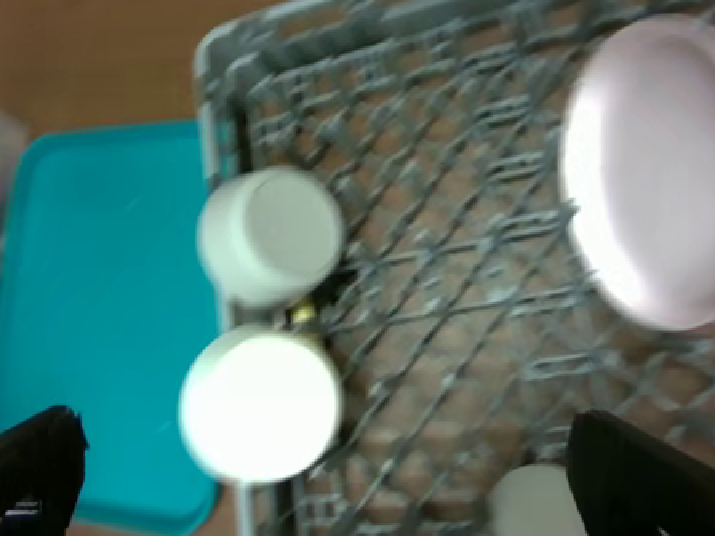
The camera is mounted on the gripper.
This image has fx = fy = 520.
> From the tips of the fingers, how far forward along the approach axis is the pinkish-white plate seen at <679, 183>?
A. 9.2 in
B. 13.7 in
A
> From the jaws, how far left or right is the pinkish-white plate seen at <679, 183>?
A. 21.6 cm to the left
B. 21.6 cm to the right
B
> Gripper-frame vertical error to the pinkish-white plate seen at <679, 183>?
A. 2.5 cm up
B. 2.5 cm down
B
